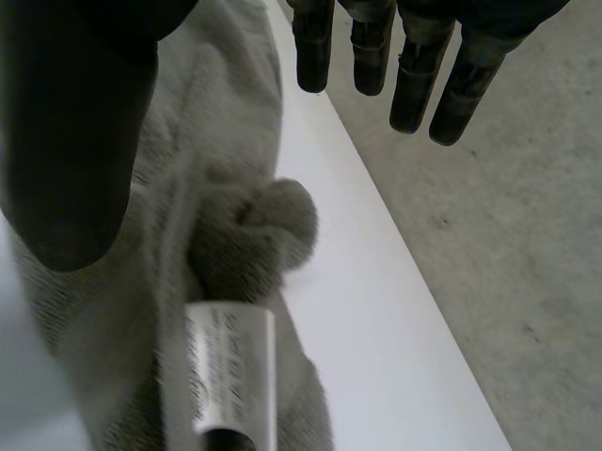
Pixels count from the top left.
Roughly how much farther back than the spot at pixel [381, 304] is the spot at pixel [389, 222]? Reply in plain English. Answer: Roughly 15cm.
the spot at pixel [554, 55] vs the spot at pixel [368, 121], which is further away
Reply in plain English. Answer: The spot at pixel [368, 121] sits farther back.
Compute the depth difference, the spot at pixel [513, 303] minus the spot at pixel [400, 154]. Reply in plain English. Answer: -9cm, approximately.
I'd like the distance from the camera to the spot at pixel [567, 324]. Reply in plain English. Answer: 53cm.
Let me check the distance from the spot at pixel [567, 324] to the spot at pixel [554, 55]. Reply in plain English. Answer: I'd say 39cm.
